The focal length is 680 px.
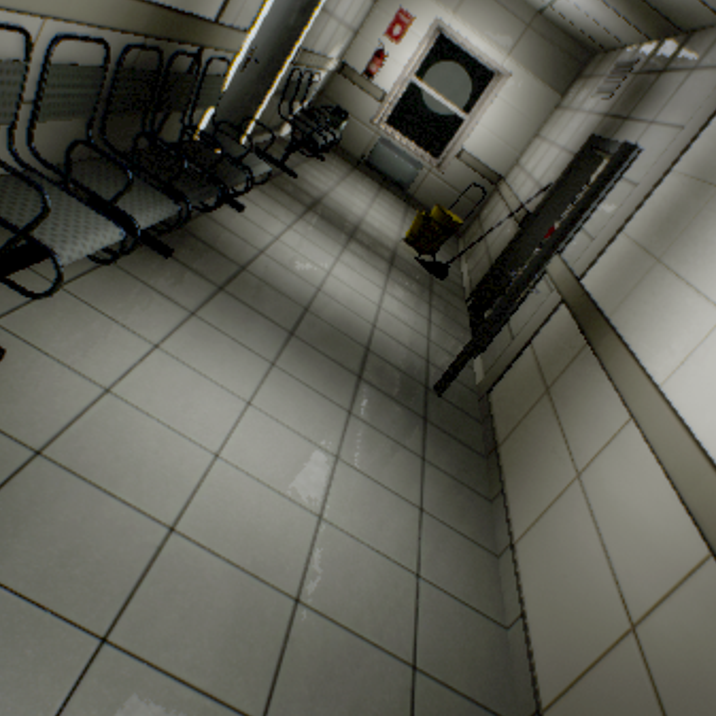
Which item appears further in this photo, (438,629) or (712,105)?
(712,105)

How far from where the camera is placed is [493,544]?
353cm

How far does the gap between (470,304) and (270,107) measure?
3109 mm

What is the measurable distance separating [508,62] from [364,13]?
7.26 ft

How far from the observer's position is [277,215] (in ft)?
19.9

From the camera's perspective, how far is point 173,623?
2.07 m

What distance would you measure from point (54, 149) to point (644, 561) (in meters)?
3.32

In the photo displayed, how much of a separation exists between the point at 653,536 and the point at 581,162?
5200 mm

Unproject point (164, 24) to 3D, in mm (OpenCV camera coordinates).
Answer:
(-1012, -1770, 3650)

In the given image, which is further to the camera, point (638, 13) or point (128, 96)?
point (638, 13)

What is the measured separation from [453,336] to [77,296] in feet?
12.2

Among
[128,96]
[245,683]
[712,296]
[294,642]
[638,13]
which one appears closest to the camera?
[245,683]

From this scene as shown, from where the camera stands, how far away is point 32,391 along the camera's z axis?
253 centimetres

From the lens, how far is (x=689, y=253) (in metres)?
3.48

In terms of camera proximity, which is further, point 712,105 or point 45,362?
point 712,105

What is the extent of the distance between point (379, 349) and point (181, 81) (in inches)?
85.0

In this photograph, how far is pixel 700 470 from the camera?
2372 millimetres

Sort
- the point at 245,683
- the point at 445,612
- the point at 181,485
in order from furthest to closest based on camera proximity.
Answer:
the point at 445,612 → the point at 181,485 → the point at 245,683

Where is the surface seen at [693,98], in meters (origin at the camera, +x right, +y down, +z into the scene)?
(2.46, -1.89, 4.78)

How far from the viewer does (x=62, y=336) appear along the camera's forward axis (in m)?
2.89

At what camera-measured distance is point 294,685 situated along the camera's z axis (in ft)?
6.97

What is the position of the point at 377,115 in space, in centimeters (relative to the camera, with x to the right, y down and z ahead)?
(32, -368, 1028)

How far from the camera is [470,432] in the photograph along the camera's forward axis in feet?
15.0
